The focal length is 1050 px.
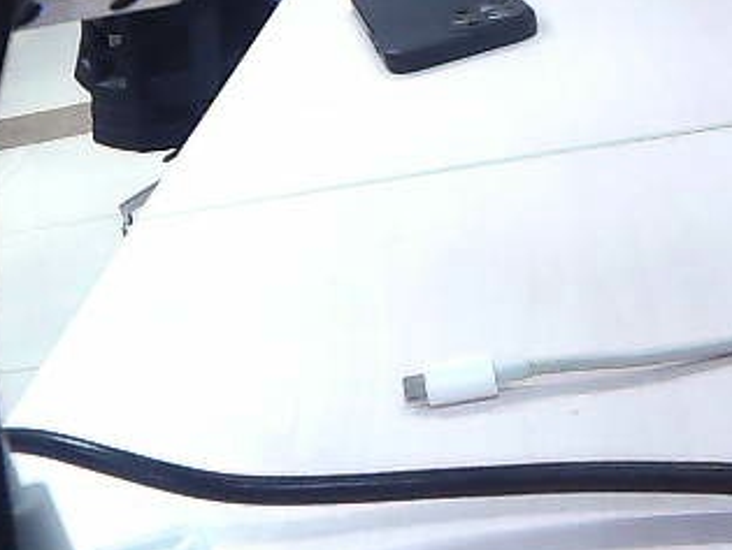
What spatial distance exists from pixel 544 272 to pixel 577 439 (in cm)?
8.4

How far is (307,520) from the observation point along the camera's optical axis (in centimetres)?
28.0

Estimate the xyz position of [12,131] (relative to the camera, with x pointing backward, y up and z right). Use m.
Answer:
(-3.096, 0.431, -1.065)

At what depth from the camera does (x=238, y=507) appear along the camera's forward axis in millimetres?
292

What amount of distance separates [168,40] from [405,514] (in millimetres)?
1580

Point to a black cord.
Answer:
(496, 483)

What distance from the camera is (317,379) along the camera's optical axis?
334mm

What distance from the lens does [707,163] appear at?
394mm

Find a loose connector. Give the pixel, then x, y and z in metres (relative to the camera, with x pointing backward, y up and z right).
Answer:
[449,379], at (-0.305, -0.029, 0.023)

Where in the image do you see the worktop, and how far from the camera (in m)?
[565,152], 0.428 m

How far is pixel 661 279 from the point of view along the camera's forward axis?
33.7 cm

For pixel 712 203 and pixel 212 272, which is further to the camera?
pixel 212 272

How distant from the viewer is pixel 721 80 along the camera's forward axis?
0.45 m

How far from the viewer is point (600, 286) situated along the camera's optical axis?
341 mm

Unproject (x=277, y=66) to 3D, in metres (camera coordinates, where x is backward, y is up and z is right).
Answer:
(-0.624, 0.125, -0.053)

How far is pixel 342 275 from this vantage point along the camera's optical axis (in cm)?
38.7

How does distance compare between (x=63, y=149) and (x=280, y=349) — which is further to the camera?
(x=63, y=149)

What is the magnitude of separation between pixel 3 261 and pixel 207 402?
6.894 feet

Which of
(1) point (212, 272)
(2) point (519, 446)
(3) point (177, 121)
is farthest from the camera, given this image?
(3) point (177, 121)

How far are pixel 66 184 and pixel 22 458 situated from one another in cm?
238.4
